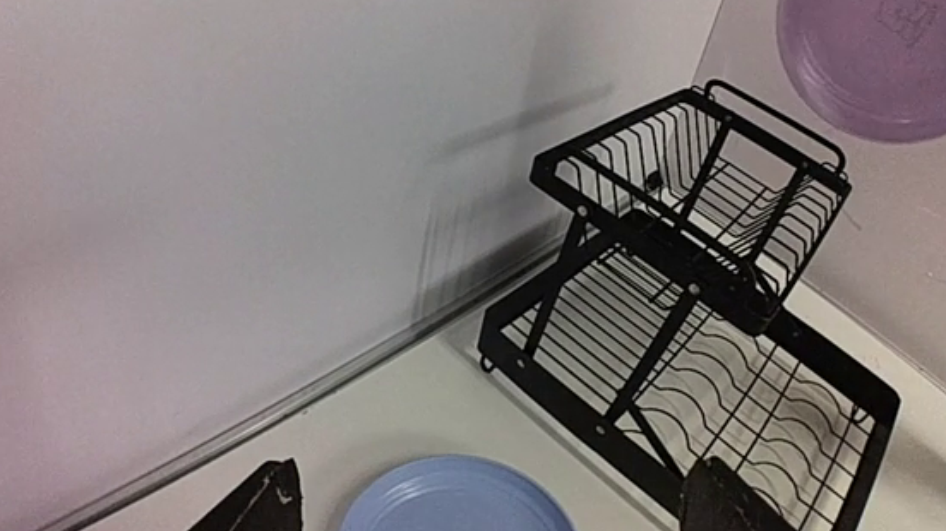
Is the lilac plate at <895, 48> neither right of the centre nor in the exact middle of the photo?
no
If the arm reached for the image centre instead of the lilac plate at <895, 48>, which way would it be off from the lilac plate at <895, 48>, right or left?
left
